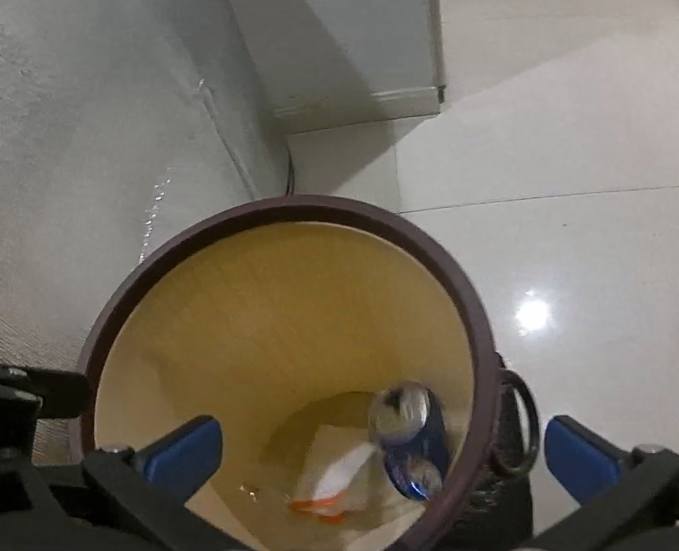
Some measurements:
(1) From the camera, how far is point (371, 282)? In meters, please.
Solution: 0.345 m
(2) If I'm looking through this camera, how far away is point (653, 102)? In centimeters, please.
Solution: 102.0 cm
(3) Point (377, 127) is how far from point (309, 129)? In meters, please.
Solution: 0.165 m
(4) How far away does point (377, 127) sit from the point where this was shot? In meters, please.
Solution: 1.133 m
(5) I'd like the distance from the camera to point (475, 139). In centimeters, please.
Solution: 104.9 cm
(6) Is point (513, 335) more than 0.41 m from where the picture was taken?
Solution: yes
